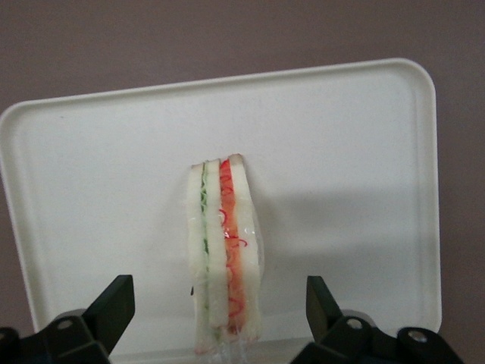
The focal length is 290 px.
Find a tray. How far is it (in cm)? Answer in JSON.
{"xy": [348, 174], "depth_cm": 26.4}
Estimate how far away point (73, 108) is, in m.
0.258
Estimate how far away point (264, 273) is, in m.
0.276
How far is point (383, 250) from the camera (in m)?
0.272
